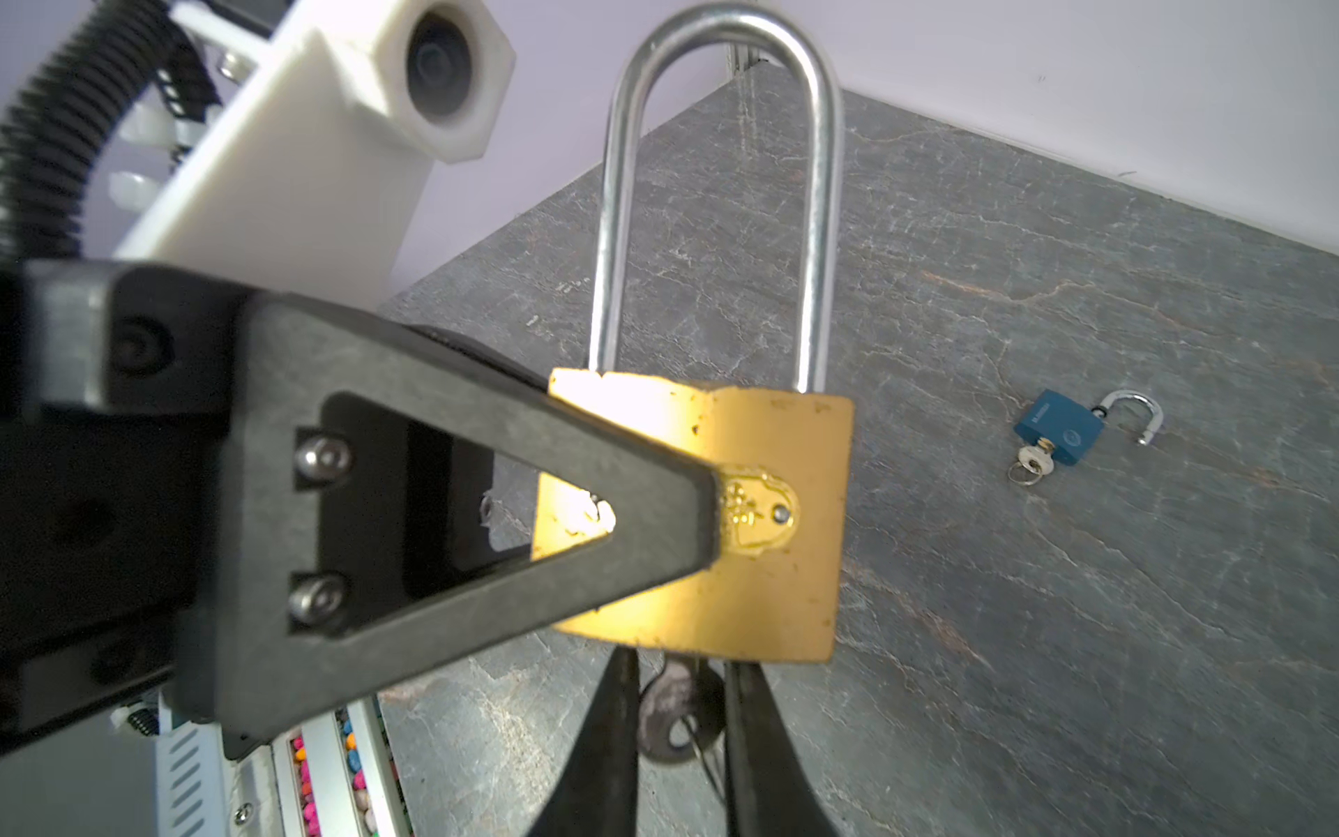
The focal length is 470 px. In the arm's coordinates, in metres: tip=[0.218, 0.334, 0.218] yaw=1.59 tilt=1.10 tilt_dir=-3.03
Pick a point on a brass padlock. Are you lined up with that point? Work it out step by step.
Brass padlock: at (755, 608)
Spot straight below the gripper: (671, 670)
Gap right in the image ~ 0.019 m
Gap up in the image ~ 0.006 m
Image right, in the arm's axes = (cos(yaw), sin(yaw)) = (cos(1.59), sin(1.59)) = (-0.019, 1.000)
Image up, in the arm's axes = (-sin(yaw), cos(yaw)) = (-1.000, -0.019)
Move = gap right * image right + gap up * image up = 0.019 * (-0.019, 1.000) + 0.006 * (-1.000, -0.019) = (-0.006, 0.019) m
Target = tip + move = (0.218, 0.334) + (-0.006, 0.019) = (0.212, 0.353) m
Distance to move = sqrt((-0.006)**2 + 0.019**2) = 0.01992 m
Lined up (within 0.02 m)? 0.01992 < 0.02, so yes
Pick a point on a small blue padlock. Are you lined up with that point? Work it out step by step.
Small blue padlock: at (1057, 428)
Spot straight below the gripper: (671, 670)
Gap right in the image ~ 0.215 m
Gap up in the image ~ 0.146 m
Image right, in the arm's axes = (cos(yaw), sin(yaw)) = (cos(1.59), sin(1.59)) = (-0.019, 1.000)
Image up, in the arm's axes = (-sin(yaw), cos(yaw)) = (-1.000, -0.019)
Move = gap right * image right + gap up * image up = 0.215 * (-0.019, 1.000) + 0.146 * (-1.000, -0.019) = (-0.150, 0.212) m
Target = tip + move = (0.218, 0.334) + (-0.150, 0.212) = (0.068, 0.546) m
Distance to move = sqrt((-0.150)**2 + 0.212**2) = 0.260 m
Lined up (within 0.02 m)? 0.260 >= 0.02, so no
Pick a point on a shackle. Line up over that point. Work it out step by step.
Shackle: at (1123, 393)
Spot straight below the gripper: (671, 670)
Gap right in the image ~ 0.267 m
Gap up in the image ~ 0.168 m
Image right, in the arm's axes = (cos(yaw), sin(yaw)) = (cos(1.59), sin(1.59)) = (-0.019, 1.000)
Image up, in the arm's axes = (-sin(yaw), cos(yaw)) = (-1.000, -0.019)
Move = gap right * image right + gap up * image up = 0.267 * (-0.019, 1.000) + 0.168 * (-1.000, -0.019) = (-0.173, 0.264) m
Target = tip + move = (0.218, 0.334) + (-0.173, 0.264) = (0.045, 0.598) m
Distance to move = sqrt((-0.173)**2 + 0.264**2) = 0.316 m
Lined up before the move (within 0.02 m)? 0.316 >= 0.02, so no
